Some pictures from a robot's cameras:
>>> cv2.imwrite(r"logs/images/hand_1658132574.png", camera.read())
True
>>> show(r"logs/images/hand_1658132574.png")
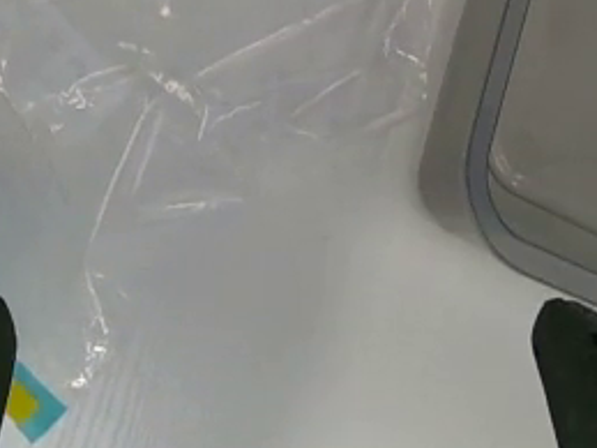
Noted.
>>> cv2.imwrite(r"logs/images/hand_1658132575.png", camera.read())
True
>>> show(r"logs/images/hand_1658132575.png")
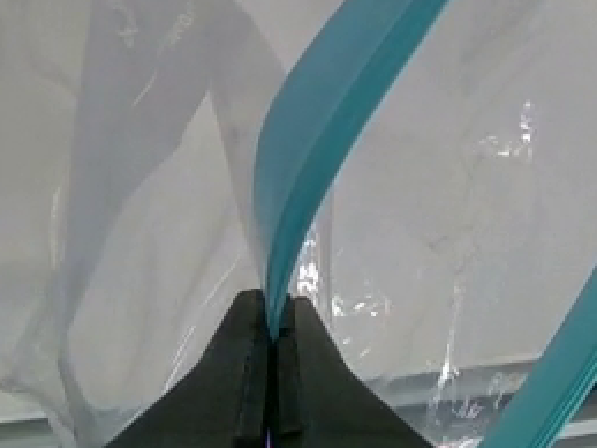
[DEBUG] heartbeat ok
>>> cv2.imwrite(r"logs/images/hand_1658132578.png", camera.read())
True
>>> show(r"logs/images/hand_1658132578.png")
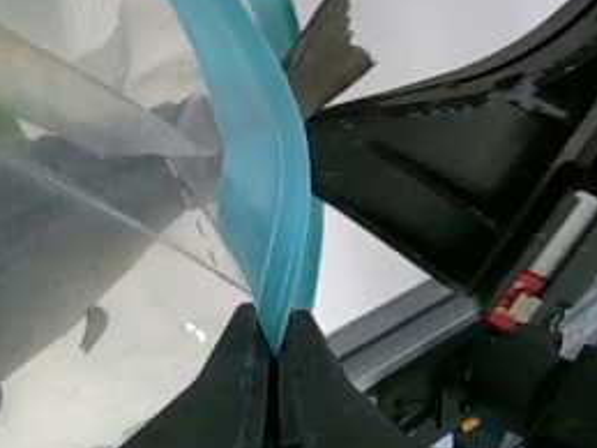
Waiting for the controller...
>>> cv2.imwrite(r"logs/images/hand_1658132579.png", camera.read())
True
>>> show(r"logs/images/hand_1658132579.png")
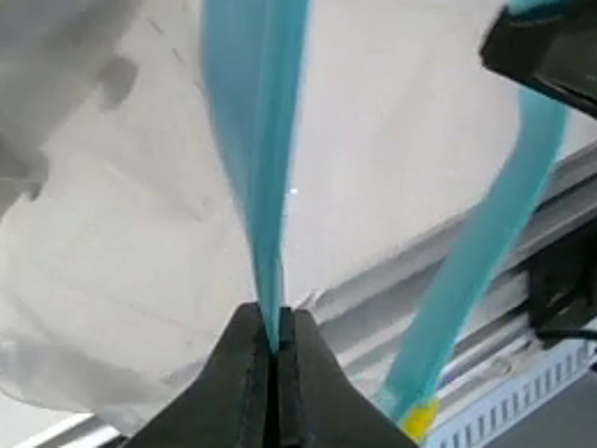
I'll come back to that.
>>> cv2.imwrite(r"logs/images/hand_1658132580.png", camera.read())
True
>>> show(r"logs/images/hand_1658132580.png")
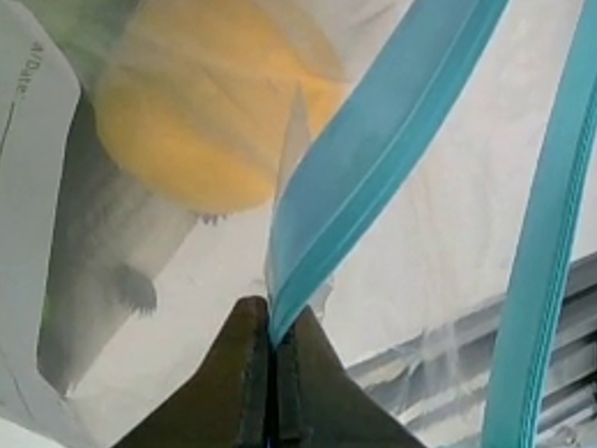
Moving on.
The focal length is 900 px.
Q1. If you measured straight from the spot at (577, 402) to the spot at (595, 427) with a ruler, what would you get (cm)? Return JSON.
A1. {"answer_cm": 3.2}

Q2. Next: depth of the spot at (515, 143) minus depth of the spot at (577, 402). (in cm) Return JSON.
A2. {"answer_cm": -9.3}

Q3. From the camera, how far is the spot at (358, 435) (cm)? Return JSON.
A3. {"answer_cm": 8.9}

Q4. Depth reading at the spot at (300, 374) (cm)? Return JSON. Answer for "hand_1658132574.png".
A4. {"answer_cm": 40.3}

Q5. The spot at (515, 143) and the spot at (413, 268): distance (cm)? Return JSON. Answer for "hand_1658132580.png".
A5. {"answer_cm": 8.7}

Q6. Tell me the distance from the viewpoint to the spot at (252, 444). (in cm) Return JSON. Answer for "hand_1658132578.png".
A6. {"answer_cm": 8.8}

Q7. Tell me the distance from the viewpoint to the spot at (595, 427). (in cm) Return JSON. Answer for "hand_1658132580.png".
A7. {"answer_cm": 59.1}

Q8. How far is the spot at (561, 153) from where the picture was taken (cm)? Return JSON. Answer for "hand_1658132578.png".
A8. {"answer_cm": 25.6}

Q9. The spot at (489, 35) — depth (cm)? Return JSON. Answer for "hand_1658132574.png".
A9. {"answer_cm": 36.4}

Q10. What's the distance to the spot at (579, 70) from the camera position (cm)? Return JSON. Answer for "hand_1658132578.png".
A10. {"answer_cm": 25.1}

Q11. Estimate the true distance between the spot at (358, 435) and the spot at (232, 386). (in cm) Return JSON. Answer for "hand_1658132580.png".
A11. {"answer_cm": 2.0}

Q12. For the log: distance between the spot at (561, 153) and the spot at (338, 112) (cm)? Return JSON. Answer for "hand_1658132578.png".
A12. {"answer_cm": 6.7}

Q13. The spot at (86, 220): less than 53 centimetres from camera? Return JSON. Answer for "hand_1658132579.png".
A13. {"answer": true}

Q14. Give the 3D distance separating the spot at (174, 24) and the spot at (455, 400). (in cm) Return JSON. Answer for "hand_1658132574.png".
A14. {"answer_cm": 22.0}

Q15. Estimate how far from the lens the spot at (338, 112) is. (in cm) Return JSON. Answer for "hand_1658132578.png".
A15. {"answer_cm": 27.4}

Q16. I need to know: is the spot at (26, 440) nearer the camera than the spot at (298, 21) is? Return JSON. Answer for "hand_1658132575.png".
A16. {"answer": false}

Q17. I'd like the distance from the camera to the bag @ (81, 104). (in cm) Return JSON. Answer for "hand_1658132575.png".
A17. {"answer_cm": 32.7}

